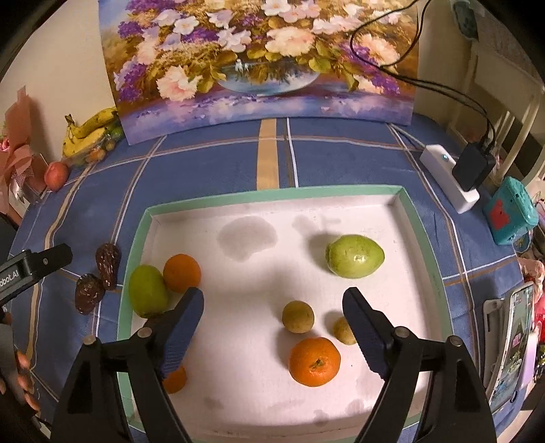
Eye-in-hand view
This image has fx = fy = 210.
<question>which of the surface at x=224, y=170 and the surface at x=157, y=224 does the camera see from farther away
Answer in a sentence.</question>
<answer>The surface at x=224, y=170 sits farther back.</answer>
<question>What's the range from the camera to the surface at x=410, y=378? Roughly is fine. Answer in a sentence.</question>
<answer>That's 4 cm.</answer>
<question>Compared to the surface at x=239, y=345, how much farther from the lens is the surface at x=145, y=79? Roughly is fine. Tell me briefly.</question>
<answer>Looks like 9 cm.</answer>
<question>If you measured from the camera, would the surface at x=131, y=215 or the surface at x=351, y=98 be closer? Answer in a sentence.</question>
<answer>It's the surface at x=131, y=215.</answer>
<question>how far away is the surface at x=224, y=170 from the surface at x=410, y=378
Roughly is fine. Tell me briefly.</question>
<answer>27 cm</answer>
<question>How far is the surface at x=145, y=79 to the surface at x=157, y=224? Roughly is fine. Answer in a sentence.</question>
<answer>I get 29 cm.</answer>
